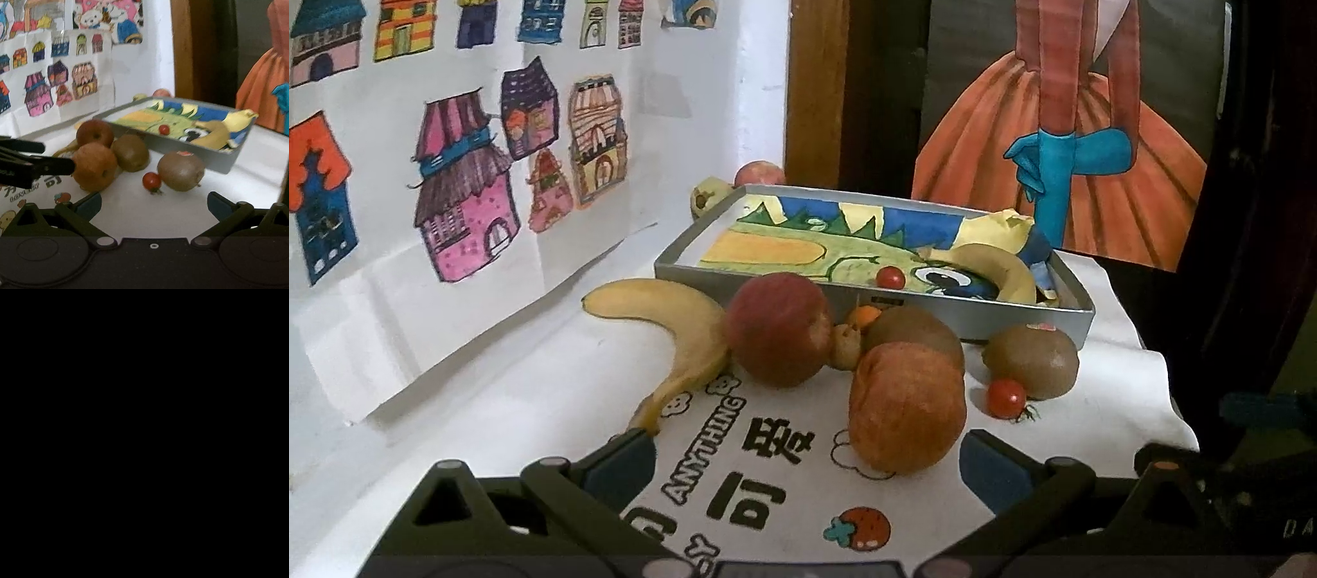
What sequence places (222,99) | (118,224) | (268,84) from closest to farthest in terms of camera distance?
(118,224) < (268,84) < (222,99)

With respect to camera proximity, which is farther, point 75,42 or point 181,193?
point 75,42

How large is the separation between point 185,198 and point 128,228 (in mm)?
79

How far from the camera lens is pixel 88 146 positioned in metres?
0.214

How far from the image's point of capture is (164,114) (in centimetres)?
48.6

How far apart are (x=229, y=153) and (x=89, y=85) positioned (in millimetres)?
410

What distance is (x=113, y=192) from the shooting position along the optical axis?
222 millimetres

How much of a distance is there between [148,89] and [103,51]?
232 millimetres

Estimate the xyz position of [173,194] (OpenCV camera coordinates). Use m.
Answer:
(0.037, 0.065, 0.208)

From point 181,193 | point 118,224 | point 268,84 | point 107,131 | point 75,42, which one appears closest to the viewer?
point 118,224

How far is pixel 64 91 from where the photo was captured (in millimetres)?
397

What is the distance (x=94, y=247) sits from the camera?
0.049m

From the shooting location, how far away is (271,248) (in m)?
0.038

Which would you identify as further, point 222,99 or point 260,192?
point 222,99

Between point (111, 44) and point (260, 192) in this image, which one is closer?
point (260, 192)

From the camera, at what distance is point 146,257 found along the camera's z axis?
4.6cm

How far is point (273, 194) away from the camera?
0.170 metres

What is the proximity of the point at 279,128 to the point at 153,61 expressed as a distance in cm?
58.9

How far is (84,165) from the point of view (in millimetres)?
198

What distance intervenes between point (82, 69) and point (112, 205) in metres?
0.387

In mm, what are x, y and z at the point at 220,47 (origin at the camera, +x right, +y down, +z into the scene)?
(323, -436, 584)

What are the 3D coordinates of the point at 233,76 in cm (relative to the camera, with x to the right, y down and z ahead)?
(38.2, -30.4, 60.5)

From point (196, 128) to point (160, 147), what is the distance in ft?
0.442
